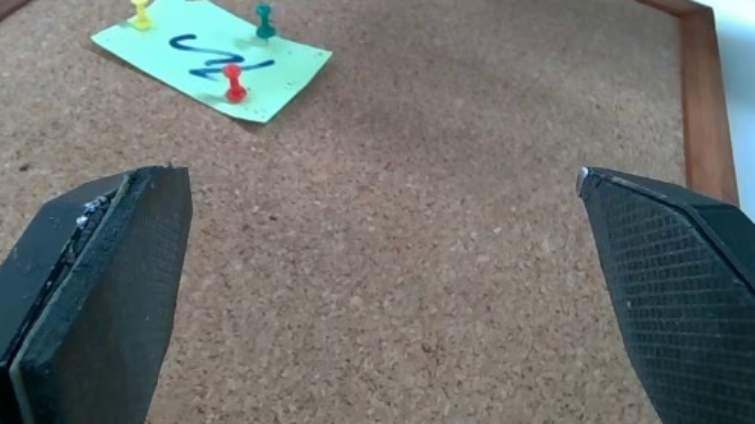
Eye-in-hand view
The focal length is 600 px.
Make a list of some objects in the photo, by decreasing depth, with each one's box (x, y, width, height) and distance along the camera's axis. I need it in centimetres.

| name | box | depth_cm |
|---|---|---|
| green push pin | [255, 3, 21, 37] | 24.1 |
| red push pin | [223, 64, 25, 39] | 21.8 |

